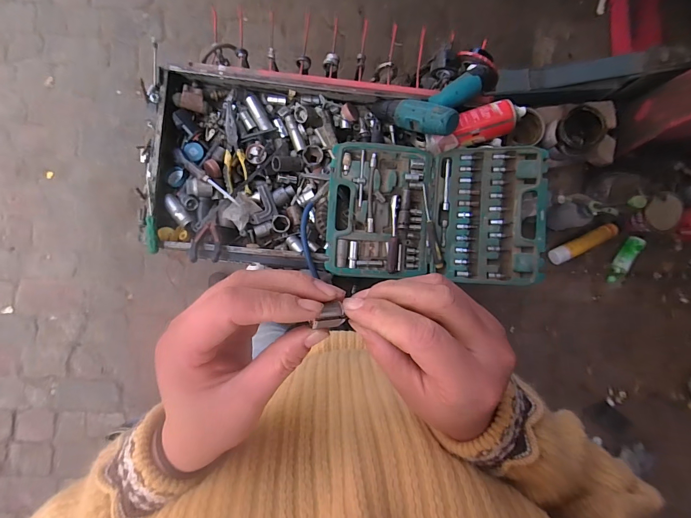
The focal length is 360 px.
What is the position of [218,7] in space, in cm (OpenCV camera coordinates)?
(-50.4, -100.2, 143.0)

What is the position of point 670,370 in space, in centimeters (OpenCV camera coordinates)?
(131.0, 45.1, 144.6)

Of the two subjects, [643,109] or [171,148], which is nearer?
[171,148]

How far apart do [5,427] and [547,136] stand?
2158 millimetres

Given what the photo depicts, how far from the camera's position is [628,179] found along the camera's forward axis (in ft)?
4.049

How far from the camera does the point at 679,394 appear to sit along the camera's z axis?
4.790ft

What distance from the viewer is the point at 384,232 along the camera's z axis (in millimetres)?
684

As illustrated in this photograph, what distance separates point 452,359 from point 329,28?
1.541 metres

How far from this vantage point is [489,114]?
65.8 cm

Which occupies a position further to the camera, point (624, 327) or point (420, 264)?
point (624, 327)

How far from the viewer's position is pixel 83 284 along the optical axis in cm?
135.3

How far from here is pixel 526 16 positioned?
4.680ft

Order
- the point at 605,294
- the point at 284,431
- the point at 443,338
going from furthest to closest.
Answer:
1. the point at 605,294
2. the point at 284,431
3. the point at 443,338

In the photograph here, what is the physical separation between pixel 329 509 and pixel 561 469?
16.3 centimetres

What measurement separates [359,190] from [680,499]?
191.8cm

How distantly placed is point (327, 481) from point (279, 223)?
0.542 metres

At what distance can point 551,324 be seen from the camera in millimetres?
1392

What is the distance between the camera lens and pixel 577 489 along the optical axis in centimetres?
29.1

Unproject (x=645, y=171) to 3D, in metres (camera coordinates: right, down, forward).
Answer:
(1.121, -0.328, 1.345)

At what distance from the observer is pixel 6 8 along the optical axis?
137.4cm

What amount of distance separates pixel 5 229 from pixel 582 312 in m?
2.225

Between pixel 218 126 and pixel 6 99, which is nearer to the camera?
pixel 218 126

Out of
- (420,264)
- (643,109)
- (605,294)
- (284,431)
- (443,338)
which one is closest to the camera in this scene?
(443,338)
